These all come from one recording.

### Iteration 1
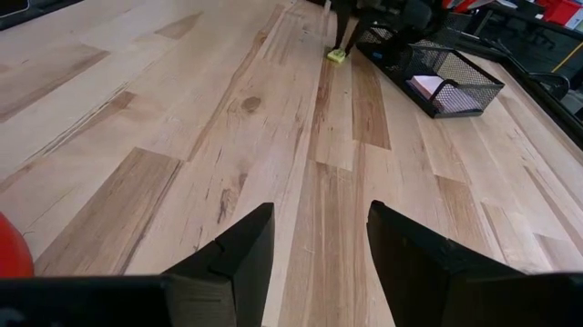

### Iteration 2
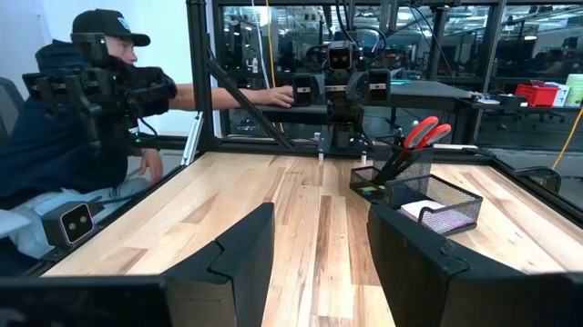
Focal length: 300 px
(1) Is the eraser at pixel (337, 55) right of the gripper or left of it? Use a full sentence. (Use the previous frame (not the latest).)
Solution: To reach the eraser at pixel (337, 55), the hand has to go right.
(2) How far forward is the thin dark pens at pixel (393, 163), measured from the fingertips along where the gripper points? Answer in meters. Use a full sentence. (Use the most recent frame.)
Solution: In the gripper's forward direction, the gap from the tips to the thin dark pens at pixel (393, 163) measures 0.398 meters.
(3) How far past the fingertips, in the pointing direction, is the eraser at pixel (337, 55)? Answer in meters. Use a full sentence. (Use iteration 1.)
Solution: Looking down the gripper's axis, the fingertips are behind the eraser at pixel (337, 55) by 0.379 meters.
